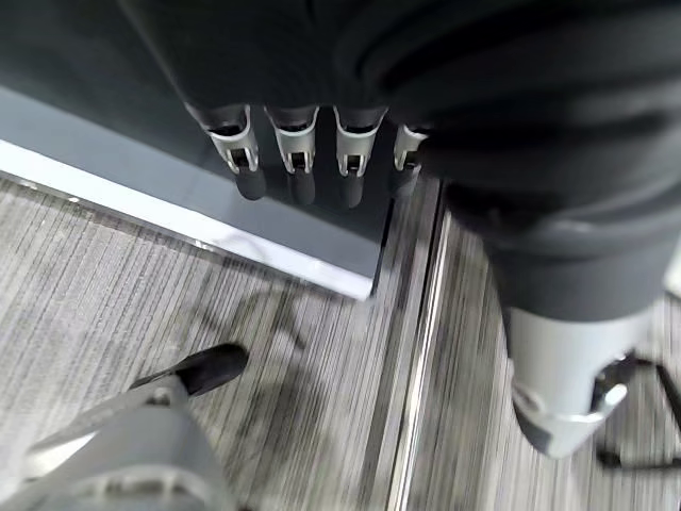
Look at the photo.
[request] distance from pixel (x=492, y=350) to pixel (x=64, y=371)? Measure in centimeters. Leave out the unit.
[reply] 87.3
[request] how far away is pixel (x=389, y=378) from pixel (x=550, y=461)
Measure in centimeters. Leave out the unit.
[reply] 51.6
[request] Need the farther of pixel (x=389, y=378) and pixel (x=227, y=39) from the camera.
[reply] pixel (x=389, y=378)
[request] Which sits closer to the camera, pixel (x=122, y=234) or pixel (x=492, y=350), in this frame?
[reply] pixel (x=122, y=234)
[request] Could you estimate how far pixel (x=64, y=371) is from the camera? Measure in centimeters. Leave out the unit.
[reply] 51.2
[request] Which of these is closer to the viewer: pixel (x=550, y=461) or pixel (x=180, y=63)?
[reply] pixel (x=180, y=63)
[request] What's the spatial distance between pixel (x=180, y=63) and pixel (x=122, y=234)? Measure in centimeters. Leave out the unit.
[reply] 60.3
